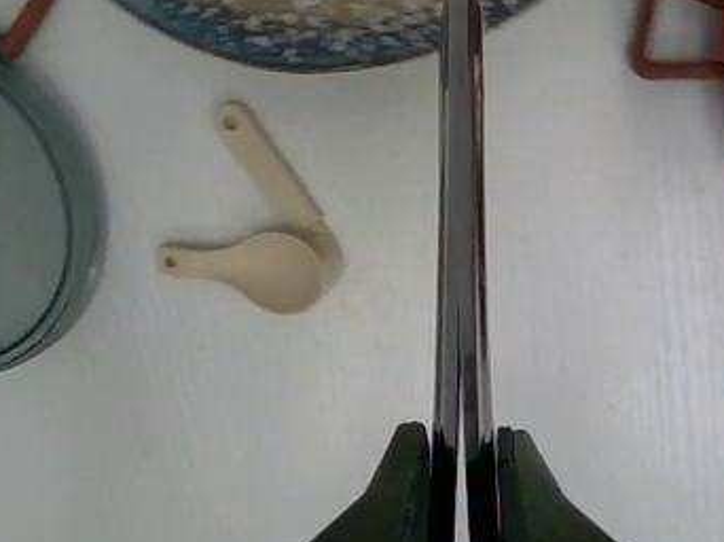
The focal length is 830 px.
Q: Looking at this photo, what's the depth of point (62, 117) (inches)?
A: Maybe 14.1 in.
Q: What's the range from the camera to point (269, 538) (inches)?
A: The camera is 15.0 in from point (269, 538).
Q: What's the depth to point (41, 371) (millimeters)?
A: The camera is 387 mm from point (41, 371).
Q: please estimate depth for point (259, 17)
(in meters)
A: Looks like 0.324 m.
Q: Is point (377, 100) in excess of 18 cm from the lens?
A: Yes
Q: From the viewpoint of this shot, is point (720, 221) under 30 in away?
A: Yes
